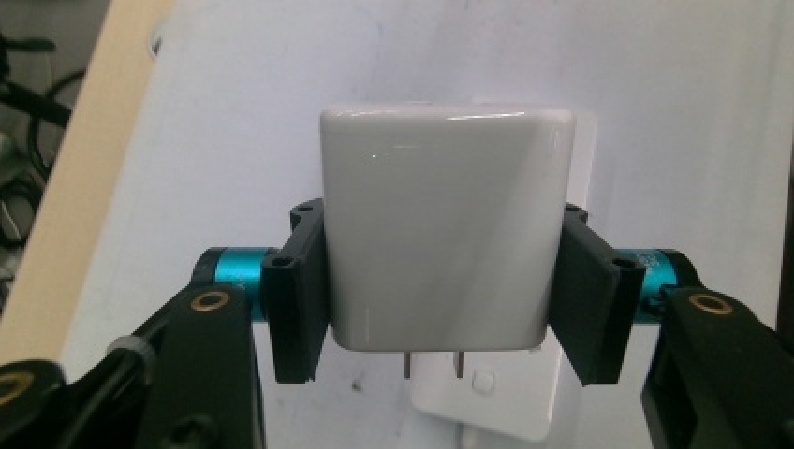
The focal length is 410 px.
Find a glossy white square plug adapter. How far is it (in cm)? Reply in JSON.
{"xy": [444, 174], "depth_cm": 8.3}
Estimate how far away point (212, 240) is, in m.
0.329
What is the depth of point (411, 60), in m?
0.336
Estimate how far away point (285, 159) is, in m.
0.334
